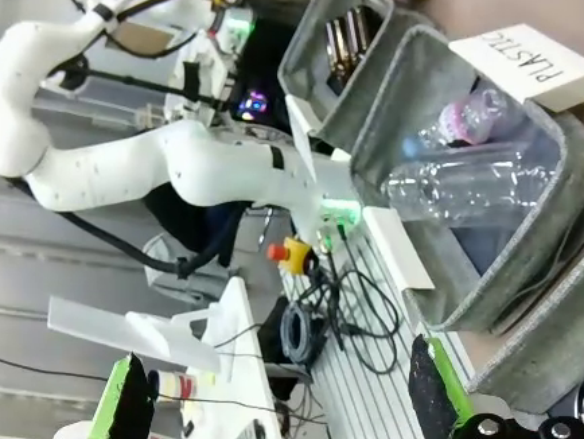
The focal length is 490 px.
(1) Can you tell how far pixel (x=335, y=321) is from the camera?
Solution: Close to 39.1in.
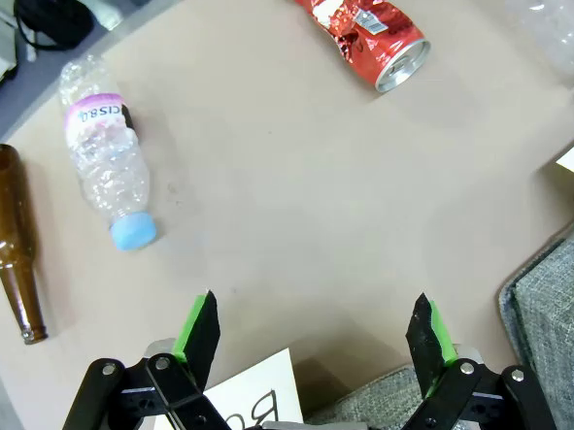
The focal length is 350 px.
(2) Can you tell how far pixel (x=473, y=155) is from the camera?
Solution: Close to 9.0in.
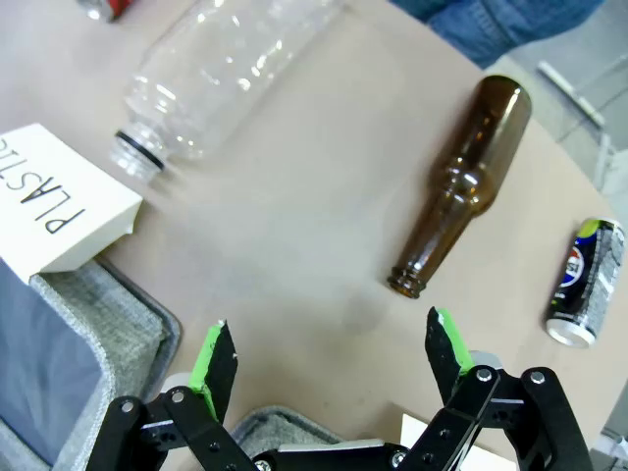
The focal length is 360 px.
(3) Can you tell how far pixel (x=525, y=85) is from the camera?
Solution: Close to 48.7in.
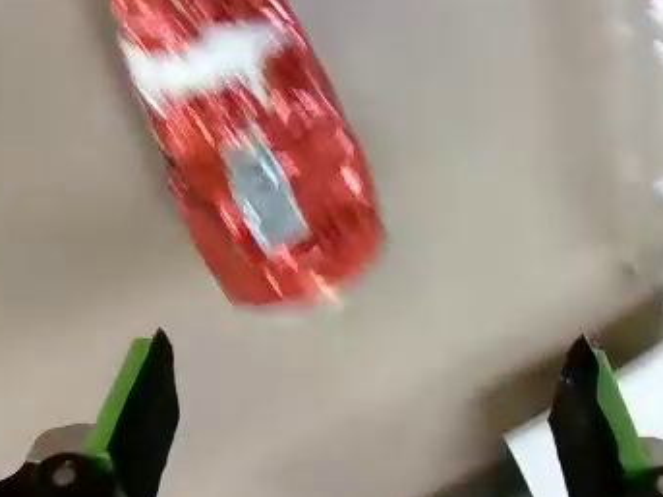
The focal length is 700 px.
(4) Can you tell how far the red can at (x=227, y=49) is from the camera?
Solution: Close to 6.0in.
